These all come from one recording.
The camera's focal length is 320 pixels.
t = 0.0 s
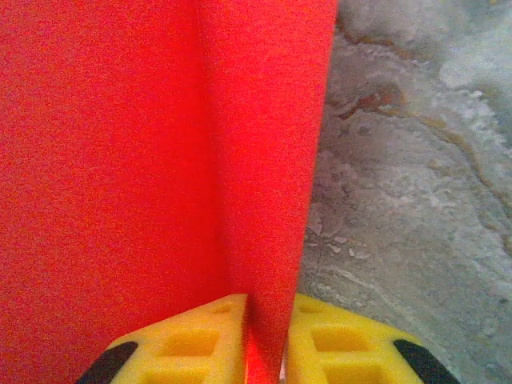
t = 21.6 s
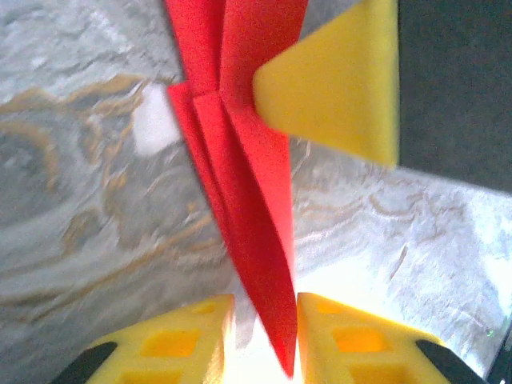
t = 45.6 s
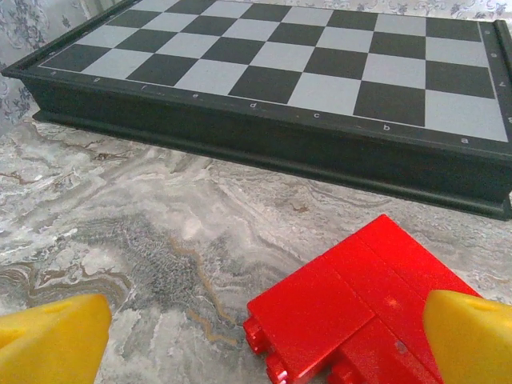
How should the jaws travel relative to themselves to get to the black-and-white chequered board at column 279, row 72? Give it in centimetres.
Right 1.0 centimetres, up 5.3 centimetres and forward 16.4 centimetres.
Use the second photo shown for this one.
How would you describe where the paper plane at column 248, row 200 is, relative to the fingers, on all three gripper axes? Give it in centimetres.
Left 0.5 centimetres, up 2.7 centimetres and forward 1.8 centimetres.
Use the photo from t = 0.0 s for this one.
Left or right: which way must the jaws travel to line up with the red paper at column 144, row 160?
Left.
